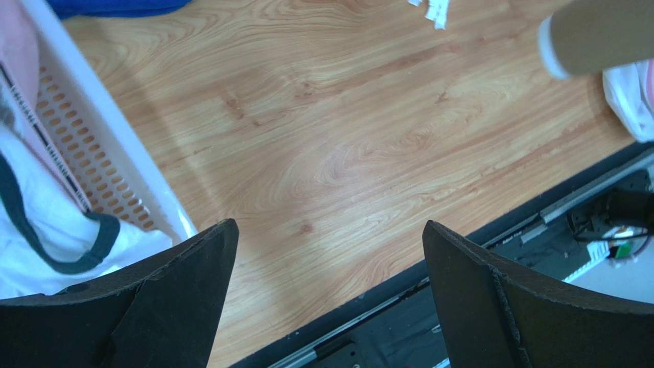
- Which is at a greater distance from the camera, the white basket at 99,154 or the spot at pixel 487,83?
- The spot at pixel 487,83 is more distant.
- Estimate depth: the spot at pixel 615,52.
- Estimated at 0.267 metres.
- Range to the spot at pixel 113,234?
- The depth is 0.286 metres.
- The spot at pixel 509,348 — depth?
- That's 0.077 metres.
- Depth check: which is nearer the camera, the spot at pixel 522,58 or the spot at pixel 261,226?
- The spot at pixel 261,226 is nearer the lens.
